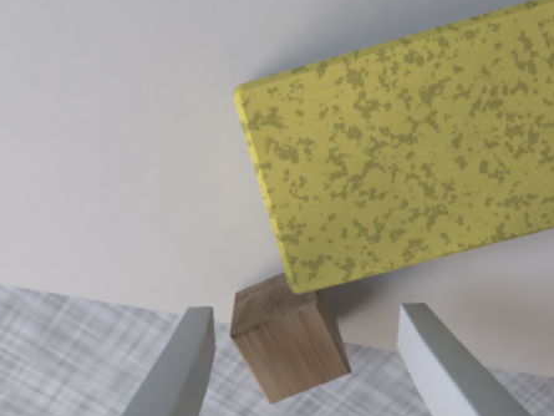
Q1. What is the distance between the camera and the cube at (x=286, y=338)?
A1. 14.5 cm.

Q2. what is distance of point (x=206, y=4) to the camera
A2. 14.4 cm.

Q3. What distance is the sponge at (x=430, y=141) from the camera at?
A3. 12.2 cm.

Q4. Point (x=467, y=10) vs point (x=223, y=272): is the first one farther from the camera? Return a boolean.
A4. False

